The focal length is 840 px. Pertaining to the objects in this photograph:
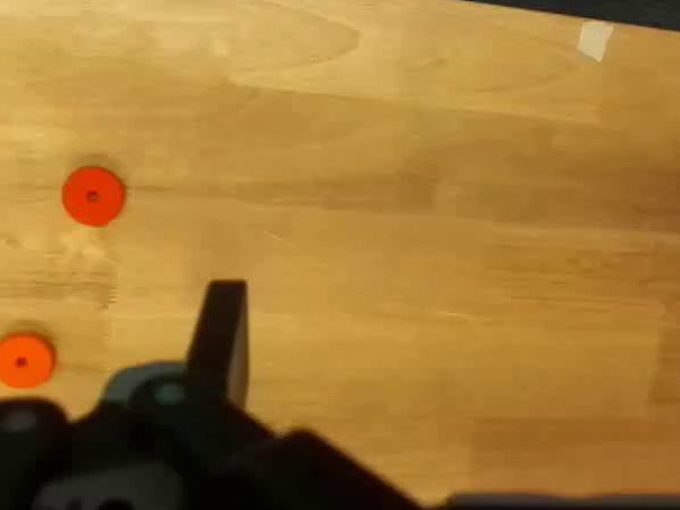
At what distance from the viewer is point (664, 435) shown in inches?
26.99

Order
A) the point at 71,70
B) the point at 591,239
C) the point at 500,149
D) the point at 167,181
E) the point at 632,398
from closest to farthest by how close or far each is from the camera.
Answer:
the point at 71,70, the point at 167,181, the point at 500,149, the point at 591,239, the point at 632,398

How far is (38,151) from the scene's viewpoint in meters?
0.503

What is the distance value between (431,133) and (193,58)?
16.7 centimetres

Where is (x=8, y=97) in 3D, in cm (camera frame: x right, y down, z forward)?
(-19.8, -9.4, 49.1)

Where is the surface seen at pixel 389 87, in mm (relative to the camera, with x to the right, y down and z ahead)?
(32, -111, 551)

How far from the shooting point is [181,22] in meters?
0.506

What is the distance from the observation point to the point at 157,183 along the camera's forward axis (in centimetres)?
52.7

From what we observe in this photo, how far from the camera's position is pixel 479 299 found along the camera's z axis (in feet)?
2.000

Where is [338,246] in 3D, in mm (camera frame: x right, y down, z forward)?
(-1, -6, 570)

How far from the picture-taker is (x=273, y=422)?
593 millimetres

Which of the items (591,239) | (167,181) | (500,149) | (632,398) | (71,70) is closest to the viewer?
(71,70)

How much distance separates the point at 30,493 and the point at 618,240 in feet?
1.919

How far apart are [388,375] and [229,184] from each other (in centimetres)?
18.2

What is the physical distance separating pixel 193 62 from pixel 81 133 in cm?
8.1

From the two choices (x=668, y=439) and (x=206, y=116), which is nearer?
(x=206, y=116)

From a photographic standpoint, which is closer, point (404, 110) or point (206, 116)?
point (206, 116)

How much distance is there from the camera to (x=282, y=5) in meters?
0.520

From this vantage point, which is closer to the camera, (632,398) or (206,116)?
(206,116)

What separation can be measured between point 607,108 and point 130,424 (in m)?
0.547

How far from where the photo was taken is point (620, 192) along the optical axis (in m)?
0.617

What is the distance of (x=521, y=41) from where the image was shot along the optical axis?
568mm

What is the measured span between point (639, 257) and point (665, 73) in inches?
5.36
